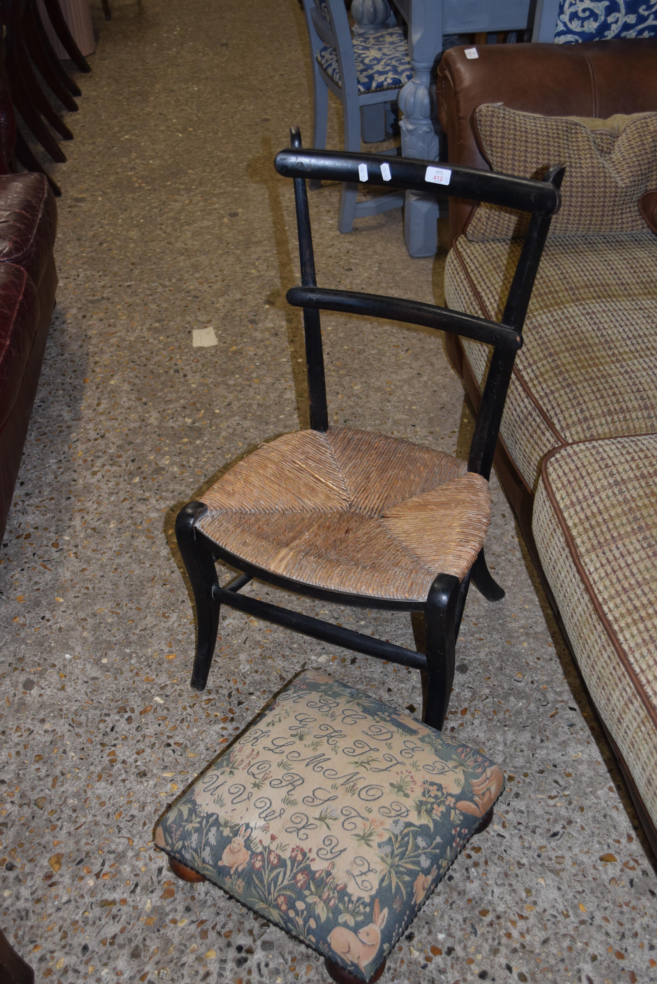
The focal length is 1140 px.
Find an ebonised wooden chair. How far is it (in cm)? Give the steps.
Location: (359, 474)
Opposite edges: (314, 637), (457, 169)
Size in the image = sqrt((457 - 314)^2 + (637 - 169)^2) = 489 px
True size: about 68.5 cm
Depth = focal length * true size / size in the image = 1140 * 68.5 / 489 = 159.7 cm
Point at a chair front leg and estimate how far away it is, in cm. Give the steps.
Location: (199, 588)
Opposite edges: (189, 502), (203, 689)
Size in the image = sqrt((203 - 189)^2 + (689 - 502)^2) = 188 px
True size: about 27.6 cm
Depth = focal length * true size / size in the image = 1140 * 27.6 / 188 = 167.4 cm
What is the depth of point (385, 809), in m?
1.43
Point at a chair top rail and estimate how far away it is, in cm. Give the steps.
Location: (422, 177)
Opposite edges: (276, 157), (559, 197)
Size in the image = sqrt((559 - 276)^2 + (197 - 157)^2) = 286 px
True size: about 38.4 cm
Depth = focal length * true size / size in the image = 1140 * 38.4 / 286 = 153.1 cm
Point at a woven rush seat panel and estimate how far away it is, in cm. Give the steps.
Location: (351, 513)
Opposite edges: (203, 501), (489, 520)
Size in the image = sqrt((489 - 203)^2 + (520 - 501)^2) = 287 px
True size: about 40.7 cm
Depth = focal length * true size / size in the image = 1140 * 40.7 / 287 = 161.7 cm
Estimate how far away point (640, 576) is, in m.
1.48
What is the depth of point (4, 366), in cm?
199.3
